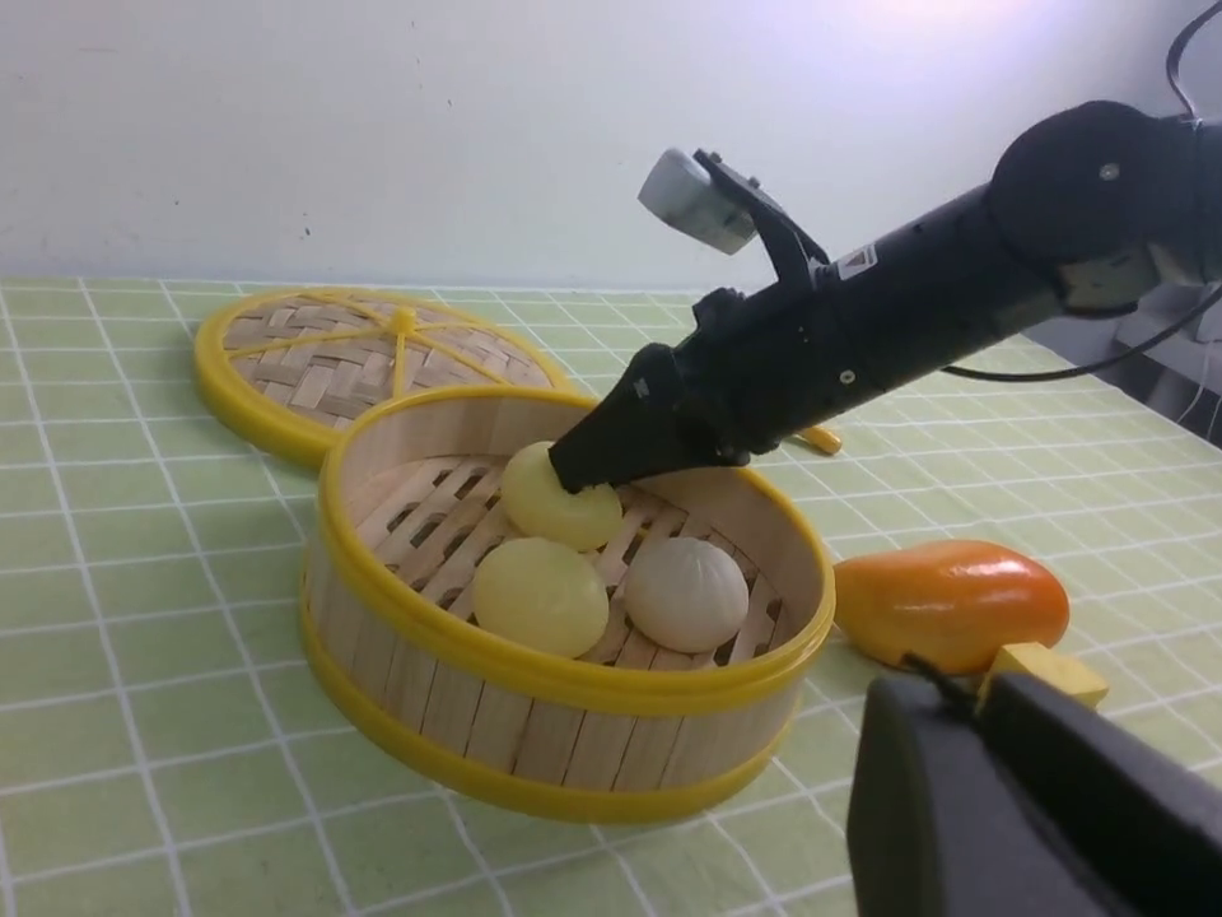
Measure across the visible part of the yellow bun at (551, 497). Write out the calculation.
Actual span ≈ 5.7 cm
Endpoints: (506, 466), (609, 539)
Apparent span = √((609 - 506)² + (539 - 466)²) = 126 px
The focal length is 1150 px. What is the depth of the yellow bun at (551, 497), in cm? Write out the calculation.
Depth = focal length · actual span / apparent span = 1150 · 5.7 / 126 = 52.0 cm
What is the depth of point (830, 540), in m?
0.656
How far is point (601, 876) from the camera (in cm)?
39.9
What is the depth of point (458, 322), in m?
0.726
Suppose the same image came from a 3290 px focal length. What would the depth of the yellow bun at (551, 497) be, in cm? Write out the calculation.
Depth = focal length · actual span / apparent span = 3290 · 5.7 / 126 = 148.8 cm
